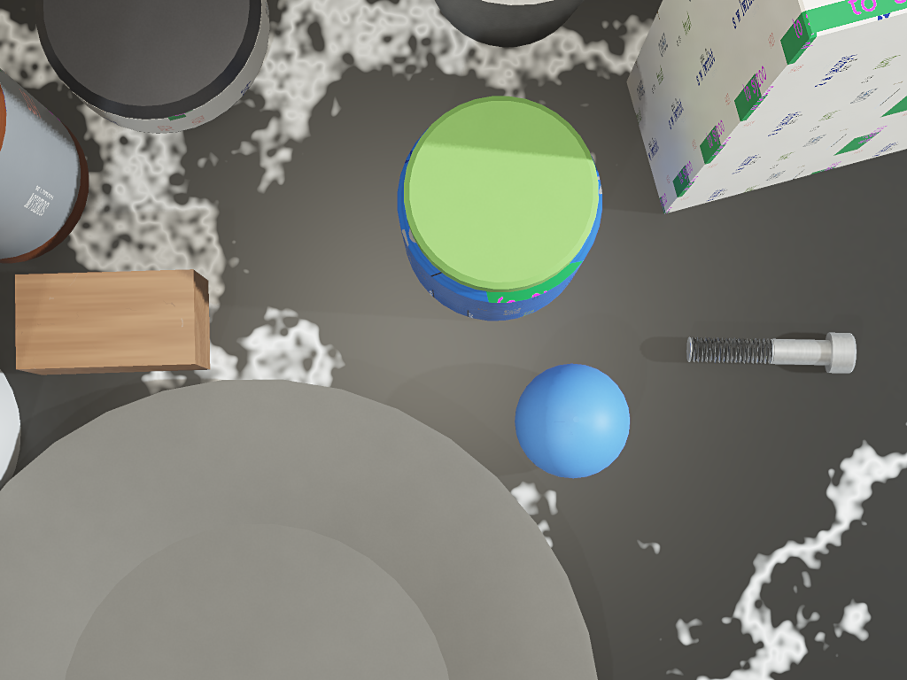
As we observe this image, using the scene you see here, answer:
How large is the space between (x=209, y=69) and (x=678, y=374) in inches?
8.37

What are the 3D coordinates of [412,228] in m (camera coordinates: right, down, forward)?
(-0.014, -0.037, 0.545)

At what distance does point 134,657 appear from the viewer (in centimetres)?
62.5

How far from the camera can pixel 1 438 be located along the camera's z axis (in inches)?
23.97

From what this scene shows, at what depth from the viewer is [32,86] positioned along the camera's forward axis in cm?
64.6

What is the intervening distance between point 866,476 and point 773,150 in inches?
6.06

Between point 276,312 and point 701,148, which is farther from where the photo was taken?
point 276,312

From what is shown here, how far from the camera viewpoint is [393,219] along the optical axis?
0.64 m

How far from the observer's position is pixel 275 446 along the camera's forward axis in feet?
2.04

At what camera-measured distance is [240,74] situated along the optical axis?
2.028 feet

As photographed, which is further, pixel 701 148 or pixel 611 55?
pixel 611 55

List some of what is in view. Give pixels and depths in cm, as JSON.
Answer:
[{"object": "jar", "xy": [499, 207], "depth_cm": 54.4}, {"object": "ball", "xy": [572, 421], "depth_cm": 59.3}]

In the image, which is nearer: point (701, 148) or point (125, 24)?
point (701, 148)

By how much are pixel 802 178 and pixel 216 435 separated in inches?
9.75

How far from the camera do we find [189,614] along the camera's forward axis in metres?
0.63

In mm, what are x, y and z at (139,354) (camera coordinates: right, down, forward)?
(-115, 5, 601)

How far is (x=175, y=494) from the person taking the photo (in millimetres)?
625

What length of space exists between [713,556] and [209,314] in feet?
0.71
